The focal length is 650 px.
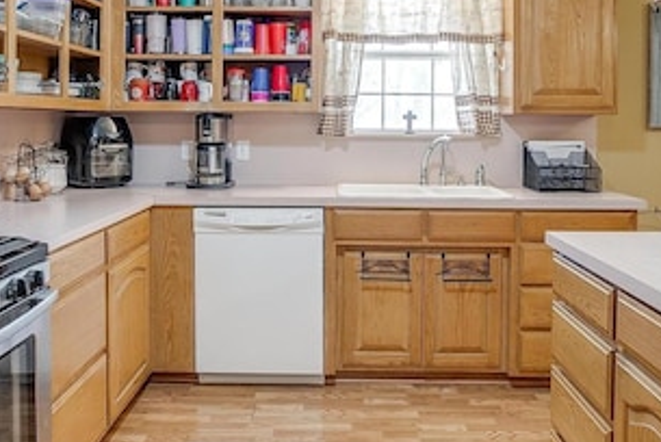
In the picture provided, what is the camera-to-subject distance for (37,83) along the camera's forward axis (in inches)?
101

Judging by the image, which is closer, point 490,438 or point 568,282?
point 568,282

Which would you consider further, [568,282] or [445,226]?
[445,226]

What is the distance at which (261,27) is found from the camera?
10.9 ft

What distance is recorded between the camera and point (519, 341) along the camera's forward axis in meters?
3.13

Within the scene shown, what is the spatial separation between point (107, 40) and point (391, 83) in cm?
154

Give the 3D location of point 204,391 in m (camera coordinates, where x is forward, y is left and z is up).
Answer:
(3.15, 0.57, -0.76)

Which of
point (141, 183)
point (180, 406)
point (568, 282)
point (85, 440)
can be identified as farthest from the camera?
point (141, 183)

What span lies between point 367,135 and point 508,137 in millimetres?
792

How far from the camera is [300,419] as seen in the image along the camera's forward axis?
2.85m

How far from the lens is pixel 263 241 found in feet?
10.1

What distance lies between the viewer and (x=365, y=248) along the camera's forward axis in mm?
3113

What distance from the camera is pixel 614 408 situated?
1619 mm

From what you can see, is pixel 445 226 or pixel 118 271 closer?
pixel 118 271

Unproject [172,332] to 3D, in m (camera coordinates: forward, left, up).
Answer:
(3.12, 0.73, -0.50)

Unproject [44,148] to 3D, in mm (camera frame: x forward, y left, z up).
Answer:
(3204, 1400, 368)

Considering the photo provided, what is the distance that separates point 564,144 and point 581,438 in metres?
1.95

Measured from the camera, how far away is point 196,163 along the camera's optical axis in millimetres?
3502

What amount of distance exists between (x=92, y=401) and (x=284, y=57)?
5.98ft

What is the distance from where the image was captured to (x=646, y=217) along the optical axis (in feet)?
12.0

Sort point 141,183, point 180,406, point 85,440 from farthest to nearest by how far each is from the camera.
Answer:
point 141,183 > point 180,406 > point 85,440

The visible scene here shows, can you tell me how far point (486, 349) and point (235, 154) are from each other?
5.45ft

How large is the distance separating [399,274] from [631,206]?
44.0 inches
